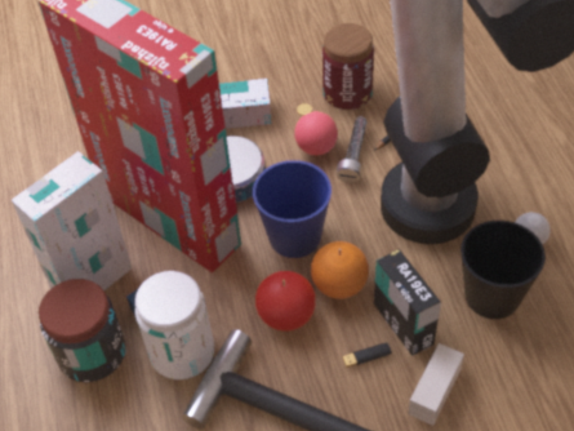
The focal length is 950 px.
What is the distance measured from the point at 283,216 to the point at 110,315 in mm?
260

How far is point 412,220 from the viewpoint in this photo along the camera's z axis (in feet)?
3.58

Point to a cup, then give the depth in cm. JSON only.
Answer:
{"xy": [499, 263], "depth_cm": 106.7}

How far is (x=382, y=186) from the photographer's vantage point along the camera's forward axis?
3.700ft

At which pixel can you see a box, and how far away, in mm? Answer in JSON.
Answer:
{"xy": [74, 225], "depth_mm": 984}

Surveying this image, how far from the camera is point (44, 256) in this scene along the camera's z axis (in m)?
1.00

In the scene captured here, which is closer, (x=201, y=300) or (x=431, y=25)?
(x=431, y=25)

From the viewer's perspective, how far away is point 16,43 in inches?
53.58

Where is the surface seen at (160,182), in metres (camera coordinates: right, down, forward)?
(-0.137, -0.036, 1.028)

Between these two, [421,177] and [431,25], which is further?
[421,177]

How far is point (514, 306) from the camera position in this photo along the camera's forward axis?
102.7 cm

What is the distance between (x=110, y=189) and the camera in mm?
1143

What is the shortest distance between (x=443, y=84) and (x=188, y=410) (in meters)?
0.41

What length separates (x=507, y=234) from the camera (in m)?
1.03

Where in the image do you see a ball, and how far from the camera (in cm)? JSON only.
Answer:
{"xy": [316, 133], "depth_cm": 116.4}

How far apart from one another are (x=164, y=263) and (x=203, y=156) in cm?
20.3

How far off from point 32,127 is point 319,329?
19.42 inches

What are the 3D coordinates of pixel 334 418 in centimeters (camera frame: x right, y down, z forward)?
(4.8, 20.5, 95.9)

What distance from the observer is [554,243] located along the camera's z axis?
110.7cm
